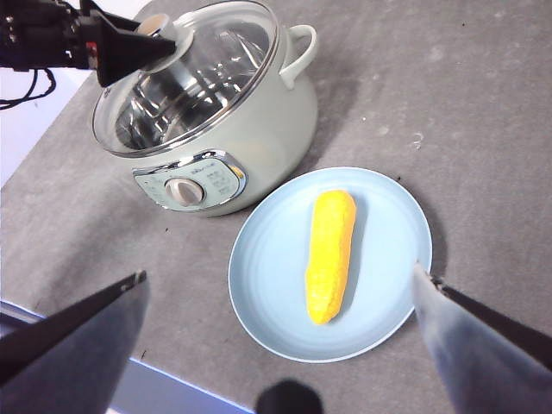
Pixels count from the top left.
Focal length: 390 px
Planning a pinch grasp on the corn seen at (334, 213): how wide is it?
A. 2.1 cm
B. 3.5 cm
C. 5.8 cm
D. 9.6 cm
B
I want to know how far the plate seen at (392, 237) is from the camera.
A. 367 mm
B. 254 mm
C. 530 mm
A
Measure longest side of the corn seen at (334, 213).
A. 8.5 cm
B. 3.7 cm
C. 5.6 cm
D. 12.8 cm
D
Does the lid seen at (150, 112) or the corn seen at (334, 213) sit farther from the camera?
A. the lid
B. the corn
A
